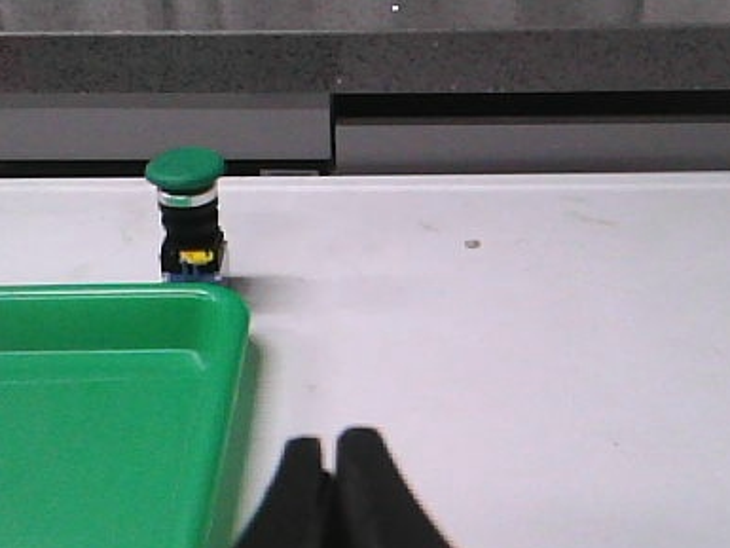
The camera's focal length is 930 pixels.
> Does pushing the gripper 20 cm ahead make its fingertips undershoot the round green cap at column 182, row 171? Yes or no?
yes
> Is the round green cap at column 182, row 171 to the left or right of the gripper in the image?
left
